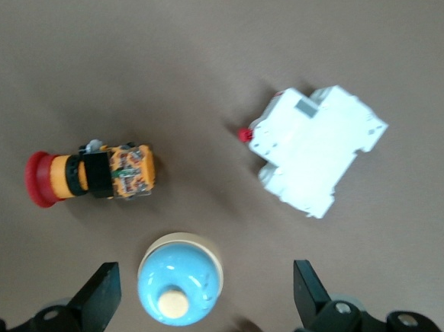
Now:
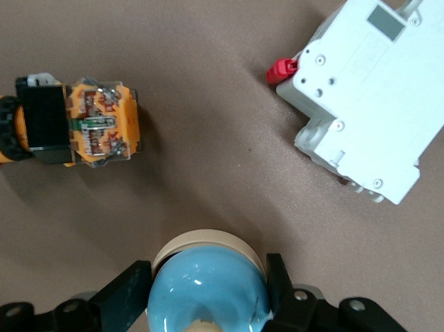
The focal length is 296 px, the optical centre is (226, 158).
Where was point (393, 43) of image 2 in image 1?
[312, 120]
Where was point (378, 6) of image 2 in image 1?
[300, 100]
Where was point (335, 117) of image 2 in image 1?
[277, 166]
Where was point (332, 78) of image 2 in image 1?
[275, 143]
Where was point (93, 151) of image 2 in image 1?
[127, 190]
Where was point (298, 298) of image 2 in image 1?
on the gripper
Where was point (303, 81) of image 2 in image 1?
[256, 145]
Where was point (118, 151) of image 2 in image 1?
[142, 189]
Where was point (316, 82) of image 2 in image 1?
[265, 146]
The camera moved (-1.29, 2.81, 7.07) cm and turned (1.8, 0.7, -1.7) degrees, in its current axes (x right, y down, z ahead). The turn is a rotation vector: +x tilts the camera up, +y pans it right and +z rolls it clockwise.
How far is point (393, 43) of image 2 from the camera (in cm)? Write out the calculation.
Match in image 1: (312, 120)
Lens distortion: small
Without the rotation = (312, 120) rotated by (-1.8, -0.7, 1.7) degrees = (309, 132)
Parallax in y = 132 − 43 = 89 px
Pixels from centre = 132 − 158 = -26 px
Depth = (focal length × move down − pixels from centre × move ahead) ÷ parallax = (296 × 2.81 − (-26) × 7.07) ÷ 89 = (831.76 − (-183.82)) ÷ 89 = 1015.58 ÷ 89 = 11.4 cm
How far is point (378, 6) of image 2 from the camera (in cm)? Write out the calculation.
Match in image 1: (300, 100)
Lens distortion: small
Without the rotation = (300, 100) rotated by (-1.8, -0.7, 1.7) degrees = (297, 112)
Parallax in y = 112 − 6 = 106 px
Pixels from centre = 112 − 158 = -46 px
Depth = (focal length × move down − pixels from centre × move ahead) ÷ parallax = (296 × 2.81 − (-46) × 7.07) ÷ 106 = (831.76 − (-325.22)) ÷ 106 = 1156.98 ÷ 106 = 10.9 cm
